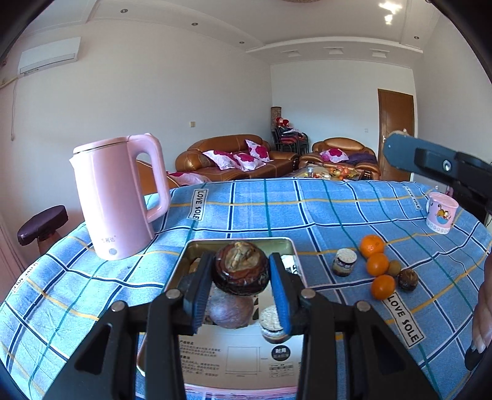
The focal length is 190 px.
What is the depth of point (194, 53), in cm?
214.9
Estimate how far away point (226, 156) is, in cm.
231.9
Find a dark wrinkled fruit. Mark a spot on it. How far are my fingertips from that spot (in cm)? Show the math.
Where the fingertips would meet: pixel (240, 259), depth ≈ 13.1 cm
Dark wrinkled fruit: pixel (240, 272), depth ≈ 10.4 cm
Forward = object depth − fingertip depth = 10.4 − 13.1 = -2.7 cm
Right of the fingertips ≈ 0.0 cm
Down from the fingertips ≈ 0.1 cm
Distance = √(forward² + right² + down²) = √((-2.7)² + 0.0² + 0.1²) = 2.7 cm
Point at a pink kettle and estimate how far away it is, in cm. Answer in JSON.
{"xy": [118, 218], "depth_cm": 27.9}
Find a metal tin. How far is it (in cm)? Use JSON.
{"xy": [346, 257], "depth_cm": 22.9}
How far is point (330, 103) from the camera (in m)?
3.336
